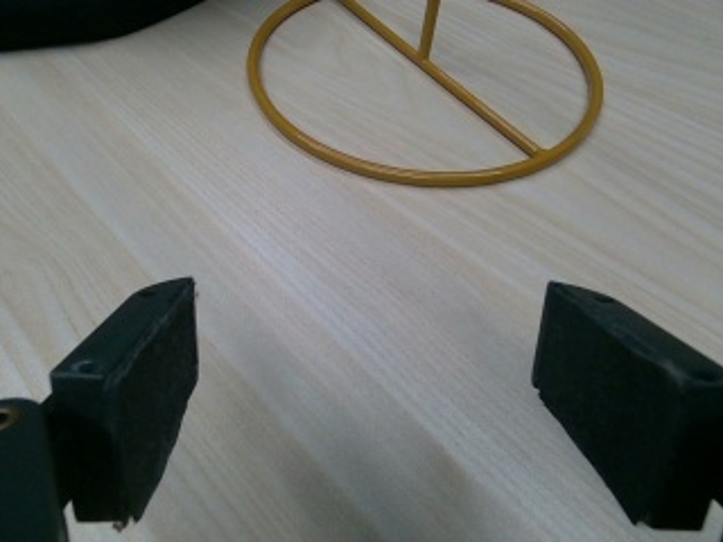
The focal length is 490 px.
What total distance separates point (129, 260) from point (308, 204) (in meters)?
0.07

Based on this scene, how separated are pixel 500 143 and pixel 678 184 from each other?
6.9cm

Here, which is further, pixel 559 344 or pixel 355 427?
pixel 355 427

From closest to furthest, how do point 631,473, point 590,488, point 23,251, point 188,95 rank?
1. point 631,473
2. point 590,488
3. point 23,251
4. point 188,95

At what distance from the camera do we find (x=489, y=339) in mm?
155

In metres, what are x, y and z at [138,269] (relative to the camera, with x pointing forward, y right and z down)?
(0.157, -0.074, 0.000)

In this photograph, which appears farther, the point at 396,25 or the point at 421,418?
the point at 396,25

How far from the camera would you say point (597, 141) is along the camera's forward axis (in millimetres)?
213

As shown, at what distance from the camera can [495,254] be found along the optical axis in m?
0.17

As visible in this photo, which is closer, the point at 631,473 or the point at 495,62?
the point at 631,473

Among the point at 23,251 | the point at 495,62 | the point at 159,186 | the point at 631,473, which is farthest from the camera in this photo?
the point at 495,62

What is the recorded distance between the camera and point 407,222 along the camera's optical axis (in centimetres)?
17.9

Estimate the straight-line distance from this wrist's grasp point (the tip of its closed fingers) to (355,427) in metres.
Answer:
0.04

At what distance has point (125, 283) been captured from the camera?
154mm

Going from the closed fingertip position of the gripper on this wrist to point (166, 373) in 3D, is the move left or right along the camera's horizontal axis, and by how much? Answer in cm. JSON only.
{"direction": "left", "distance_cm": 3.1}

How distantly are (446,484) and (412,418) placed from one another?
0.02 metres

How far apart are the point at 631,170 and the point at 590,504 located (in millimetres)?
134

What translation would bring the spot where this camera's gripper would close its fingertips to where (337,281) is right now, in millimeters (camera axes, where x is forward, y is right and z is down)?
(49, -7, -3)

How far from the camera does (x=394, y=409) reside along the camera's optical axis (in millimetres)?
139

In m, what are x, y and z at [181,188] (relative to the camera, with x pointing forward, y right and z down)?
(0.179, -0.067, -0.031)

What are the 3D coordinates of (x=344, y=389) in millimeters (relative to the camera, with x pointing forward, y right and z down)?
(141, -5, 34)

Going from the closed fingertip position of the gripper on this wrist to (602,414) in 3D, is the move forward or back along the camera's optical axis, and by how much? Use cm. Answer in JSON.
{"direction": "back", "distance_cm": 3.0}

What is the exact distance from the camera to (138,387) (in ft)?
0.22

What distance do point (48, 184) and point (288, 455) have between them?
0.14 meters

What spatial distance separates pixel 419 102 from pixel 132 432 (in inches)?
7.54

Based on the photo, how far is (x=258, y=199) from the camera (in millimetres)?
179

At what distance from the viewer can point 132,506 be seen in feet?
0.22
